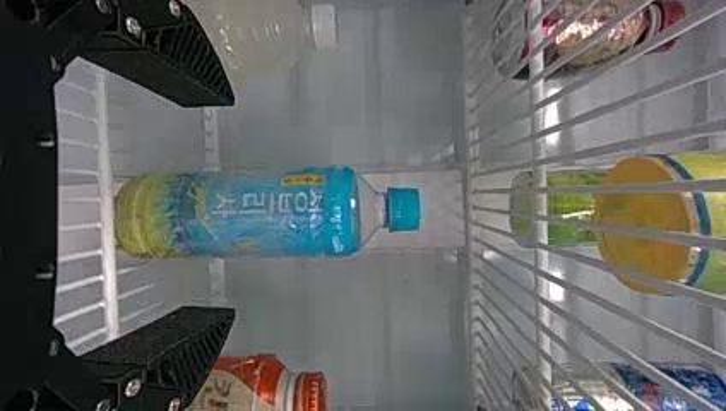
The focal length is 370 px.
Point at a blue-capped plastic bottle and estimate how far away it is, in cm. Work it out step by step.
Location: (310, 211)
Edges: (115, 213), (420, 210)
Size in the image = √((420 − 115)² + (213 − 210)²) = 305 px
True size ≈ 20.3 cm
Depth = focal length × true size / size in the image = 370 × 20.3 / 305 = 24.6 cm
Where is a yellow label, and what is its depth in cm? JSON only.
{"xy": [305, 178], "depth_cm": 24.3}
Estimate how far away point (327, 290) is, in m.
0.423
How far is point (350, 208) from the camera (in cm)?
23.7
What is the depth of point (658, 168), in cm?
13.6
